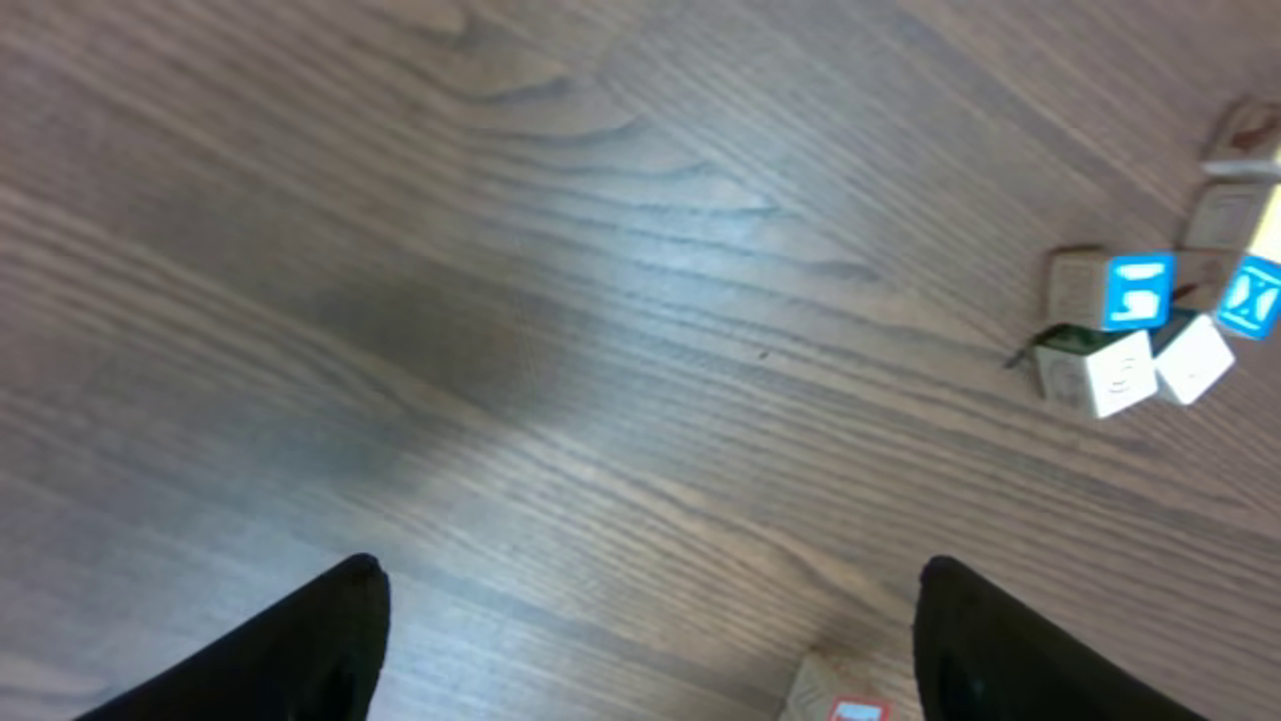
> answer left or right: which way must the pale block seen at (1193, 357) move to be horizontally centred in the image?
left
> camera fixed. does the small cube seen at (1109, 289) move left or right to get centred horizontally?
left
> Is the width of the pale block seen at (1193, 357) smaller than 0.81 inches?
nope
